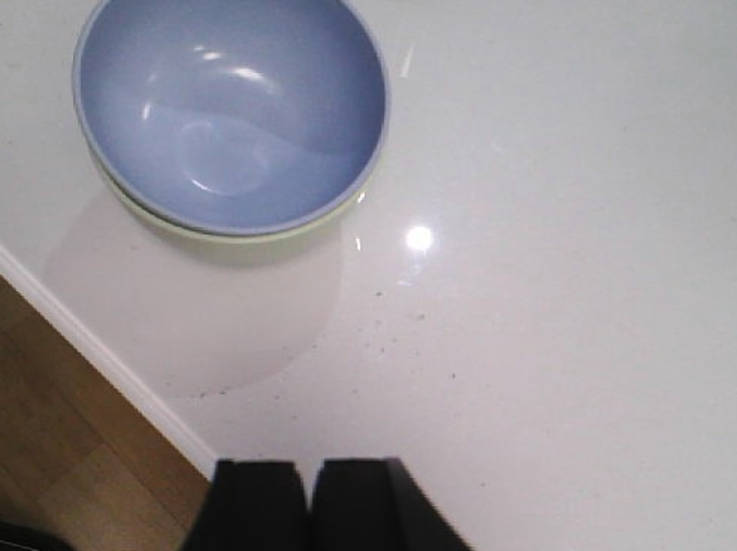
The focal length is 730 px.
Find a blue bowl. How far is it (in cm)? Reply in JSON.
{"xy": [232, 96], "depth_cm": 37.1}
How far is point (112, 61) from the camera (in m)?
0.326
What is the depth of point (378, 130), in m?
0.322
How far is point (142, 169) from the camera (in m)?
0.338
